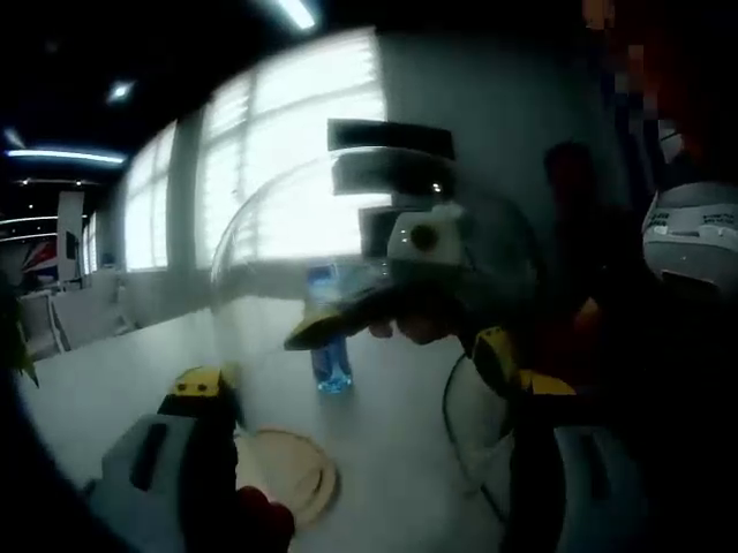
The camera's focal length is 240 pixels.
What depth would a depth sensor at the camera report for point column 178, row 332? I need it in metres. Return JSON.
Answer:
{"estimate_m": 0.635}
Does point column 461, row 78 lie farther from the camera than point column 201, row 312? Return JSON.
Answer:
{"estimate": true}
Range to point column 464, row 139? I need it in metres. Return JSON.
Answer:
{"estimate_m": 1.170}
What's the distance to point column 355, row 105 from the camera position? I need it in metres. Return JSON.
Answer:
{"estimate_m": 1.359}
